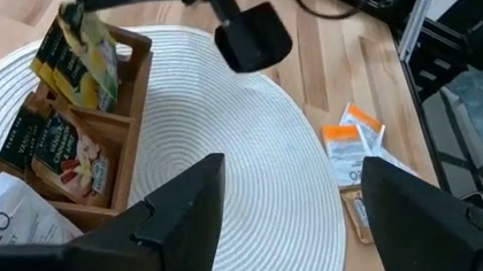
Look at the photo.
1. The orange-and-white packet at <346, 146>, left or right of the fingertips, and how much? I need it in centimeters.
right: 8.8
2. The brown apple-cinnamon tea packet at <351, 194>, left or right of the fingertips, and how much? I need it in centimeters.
right: 8.6
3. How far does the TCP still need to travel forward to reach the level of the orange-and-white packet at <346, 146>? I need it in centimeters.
33.1
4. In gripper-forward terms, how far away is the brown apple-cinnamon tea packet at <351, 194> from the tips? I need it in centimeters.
27.8
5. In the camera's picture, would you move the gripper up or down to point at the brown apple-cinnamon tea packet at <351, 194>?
down
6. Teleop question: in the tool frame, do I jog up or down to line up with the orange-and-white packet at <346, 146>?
down
